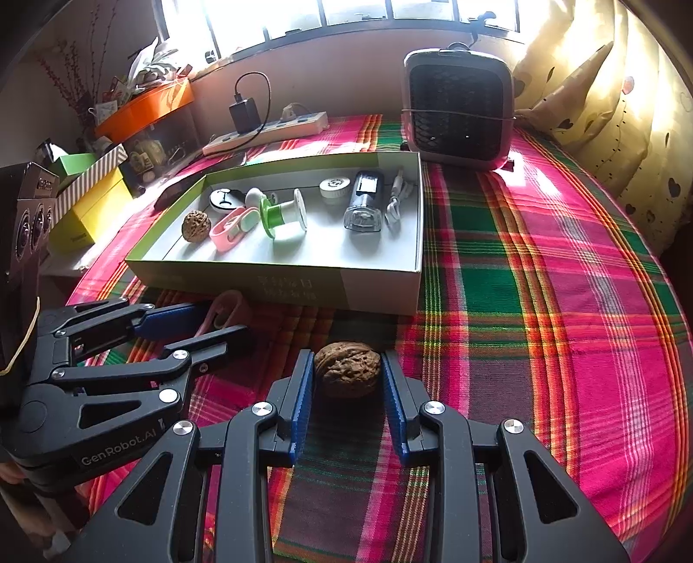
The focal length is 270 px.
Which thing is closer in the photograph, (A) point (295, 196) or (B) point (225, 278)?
(B) point (225, 278)

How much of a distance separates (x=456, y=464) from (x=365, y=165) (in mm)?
233

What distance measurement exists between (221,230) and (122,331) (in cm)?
12.6

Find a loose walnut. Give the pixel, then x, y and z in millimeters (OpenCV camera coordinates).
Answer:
(348, 375), at (1, 34, 104)

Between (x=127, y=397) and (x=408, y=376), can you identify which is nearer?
(x=127, y=397)

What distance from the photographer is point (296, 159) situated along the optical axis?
231 millimetres

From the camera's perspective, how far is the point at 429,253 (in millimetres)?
173

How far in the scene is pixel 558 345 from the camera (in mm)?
113

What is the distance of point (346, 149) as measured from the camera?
0.323m

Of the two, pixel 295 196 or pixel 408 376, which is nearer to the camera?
pixel 408 376

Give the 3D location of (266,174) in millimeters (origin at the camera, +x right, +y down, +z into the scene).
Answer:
(-80, -120, 248)

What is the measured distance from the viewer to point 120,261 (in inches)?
10.02

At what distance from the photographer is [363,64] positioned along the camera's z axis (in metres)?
0.402

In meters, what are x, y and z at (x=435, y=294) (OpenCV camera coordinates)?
(0.054, 0.003, 0.152)

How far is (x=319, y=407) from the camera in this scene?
0.120 m

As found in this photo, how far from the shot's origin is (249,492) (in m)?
0.045

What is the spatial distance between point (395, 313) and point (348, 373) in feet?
0.168

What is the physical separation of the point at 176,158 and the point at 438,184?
0.619m
